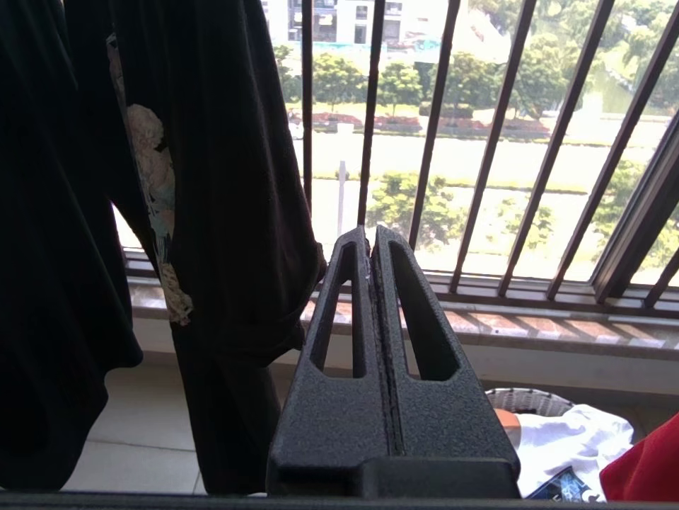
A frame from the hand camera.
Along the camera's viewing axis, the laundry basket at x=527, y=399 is 106.3 centimeters out.
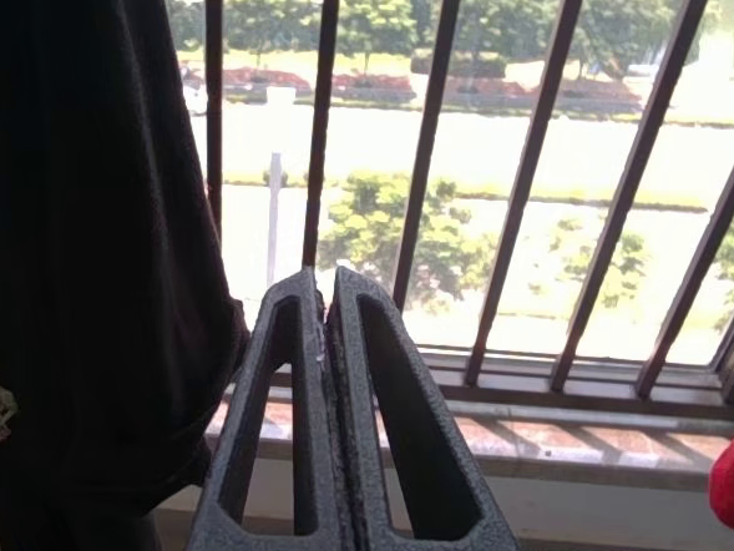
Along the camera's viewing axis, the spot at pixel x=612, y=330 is 149.0 centimeters out.
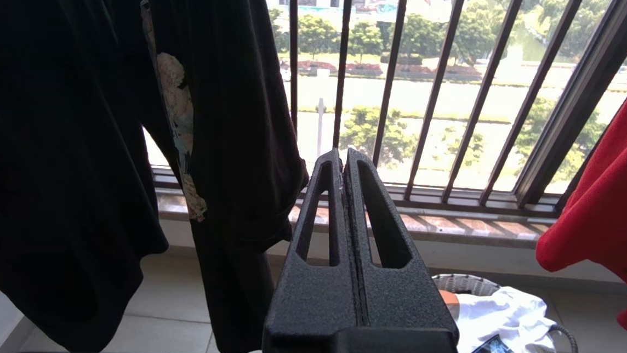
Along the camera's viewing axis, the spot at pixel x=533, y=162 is 134.6 centimeters out.
